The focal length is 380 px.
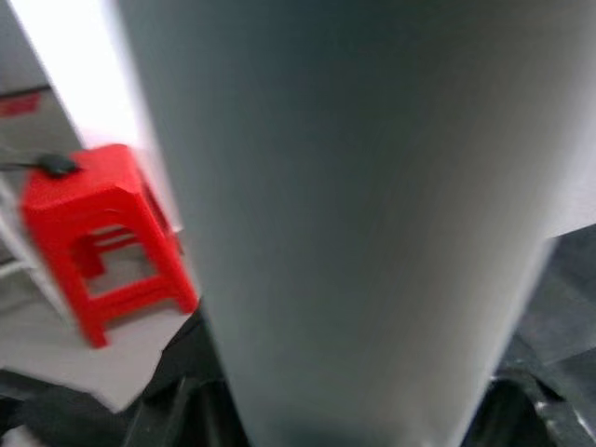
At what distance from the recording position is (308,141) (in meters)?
0.041

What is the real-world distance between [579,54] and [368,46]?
0.074 ft

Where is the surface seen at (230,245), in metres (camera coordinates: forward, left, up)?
(0.050, 0.009, -0.003)

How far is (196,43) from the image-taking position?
0.127 ft

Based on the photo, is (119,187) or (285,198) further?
(119,187)

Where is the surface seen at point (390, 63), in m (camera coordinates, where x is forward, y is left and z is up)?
(0.038, -0.010, 0.016)

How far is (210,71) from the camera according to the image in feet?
0.131

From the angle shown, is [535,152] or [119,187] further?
[119,187]

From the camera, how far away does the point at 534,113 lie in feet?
0.132

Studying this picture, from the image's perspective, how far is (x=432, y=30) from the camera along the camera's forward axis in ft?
0.121

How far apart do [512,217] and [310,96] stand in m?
0.029

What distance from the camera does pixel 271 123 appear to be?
0.134 feet

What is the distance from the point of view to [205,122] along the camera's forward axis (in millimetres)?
43

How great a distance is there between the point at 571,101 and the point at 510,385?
46 mm

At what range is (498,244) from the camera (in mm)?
47

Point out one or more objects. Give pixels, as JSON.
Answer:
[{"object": "red plastic stool", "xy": [97, 237]}]
